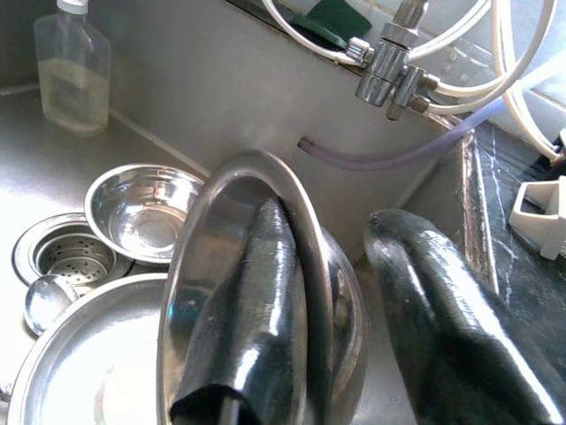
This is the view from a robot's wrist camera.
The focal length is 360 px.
### I need to know which is nearer the camera, pixel (76, 254) or pixel (270, 268).
pixel (270, 268)

### Depth-wise, which is further back, pixel (84, 85) or pixel (554, 207)?
pixel (84, 85)

### Depth check: which is nearer the camera, pixel (548, 282) or pixel (198, 81)?
pixel (548, 282)

### depth of pixel (9, 184)
38.3 cm

### Calculate the distance from pixel (548, 282) to pixel (76, 254).
41.2 cm

### How far apart, point to point, are pixel (198, 81) and pixel (84, 85)?
14.1 cm

